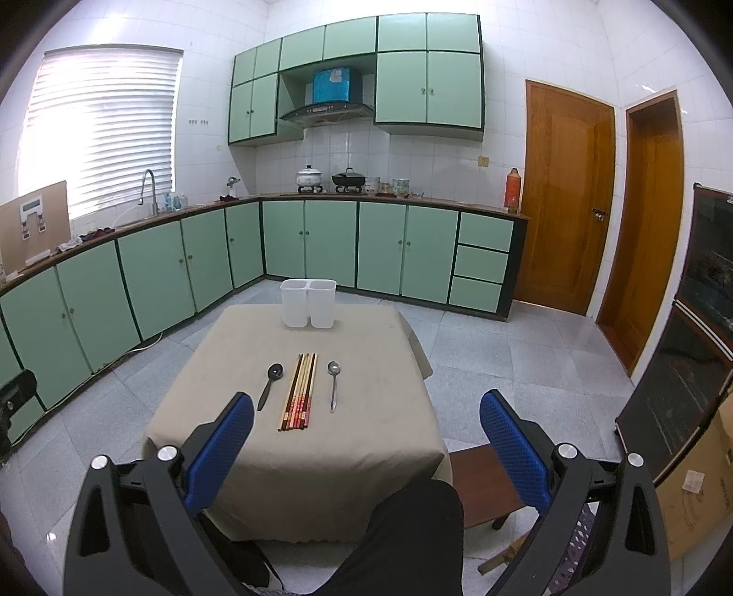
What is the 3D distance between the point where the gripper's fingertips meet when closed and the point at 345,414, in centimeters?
41.6

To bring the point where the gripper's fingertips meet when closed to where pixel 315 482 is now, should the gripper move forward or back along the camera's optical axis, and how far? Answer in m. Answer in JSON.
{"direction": "forward", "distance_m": 0.296}

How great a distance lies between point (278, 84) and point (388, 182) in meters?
1.42

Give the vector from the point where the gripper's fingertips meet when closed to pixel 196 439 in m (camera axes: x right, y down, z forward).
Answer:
(-0.061, 0.009, -0.050)

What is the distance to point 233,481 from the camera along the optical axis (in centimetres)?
41.9

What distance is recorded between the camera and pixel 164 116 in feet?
4.76

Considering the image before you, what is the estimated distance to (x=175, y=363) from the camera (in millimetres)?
1349

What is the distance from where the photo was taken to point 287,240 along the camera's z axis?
7.614 feet

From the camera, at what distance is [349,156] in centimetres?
234.9

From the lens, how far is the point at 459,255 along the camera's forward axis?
1869 millimetres

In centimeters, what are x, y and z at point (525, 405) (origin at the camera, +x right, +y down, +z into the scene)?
(79.0, 46.1, 118.0)

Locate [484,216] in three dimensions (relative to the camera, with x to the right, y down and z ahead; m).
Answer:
(0.789, -0.640, 1.688)

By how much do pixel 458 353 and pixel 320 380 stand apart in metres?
1.19

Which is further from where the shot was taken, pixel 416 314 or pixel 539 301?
pixel 539 301

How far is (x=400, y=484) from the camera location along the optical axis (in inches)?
17.52

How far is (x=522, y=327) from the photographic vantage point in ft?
6.21

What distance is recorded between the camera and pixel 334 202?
203.0 centimetres

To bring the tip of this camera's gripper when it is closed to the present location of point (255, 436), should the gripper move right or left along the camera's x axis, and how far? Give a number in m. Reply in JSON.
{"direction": "left", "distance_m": 0.200}

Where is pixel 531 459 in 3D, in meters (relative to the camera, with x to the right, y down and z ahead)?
(0.055, 0.050, 0.073)

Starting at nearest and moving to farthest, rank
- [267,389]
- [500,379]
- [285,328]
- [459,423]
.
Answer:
[267,389] → [285,328] → [459,423] → [500,379]

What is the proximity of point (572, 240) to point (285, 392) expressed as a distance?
2.54m

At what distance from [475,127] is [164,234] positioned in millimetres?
2183

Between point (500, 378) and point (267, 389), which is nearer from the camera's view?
point (267, 389)

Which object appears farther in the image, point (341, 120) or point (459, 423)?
point (341, 120)

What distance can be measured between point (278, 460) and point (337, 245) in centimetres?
192.6

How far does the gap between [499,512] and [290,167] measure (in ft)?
10.13

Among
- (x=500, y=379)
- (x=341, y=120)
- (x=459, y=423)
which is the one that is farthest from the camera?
(x=341, y=120)
